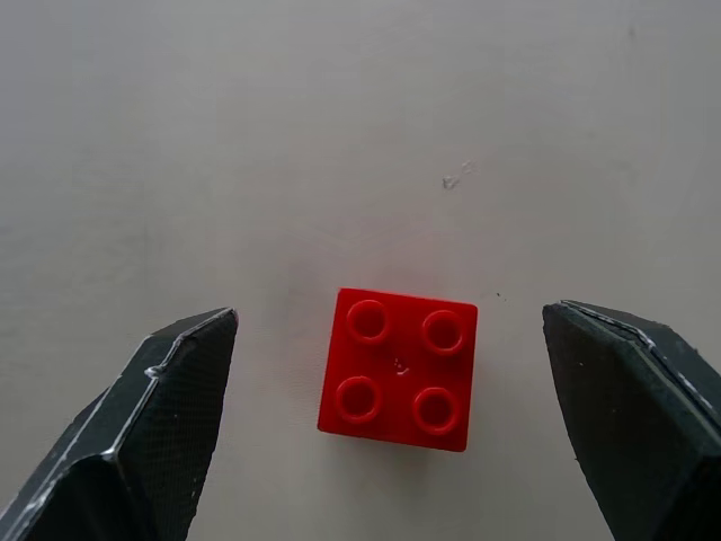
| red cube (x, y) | 400,369 |
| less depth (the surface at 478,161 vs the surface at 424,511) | surface at 424,511 |
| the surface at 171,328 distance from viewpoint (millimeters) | 81 |
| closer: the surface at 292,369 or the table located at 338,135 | surface at 292,369 |
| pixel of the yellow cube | Not visible |
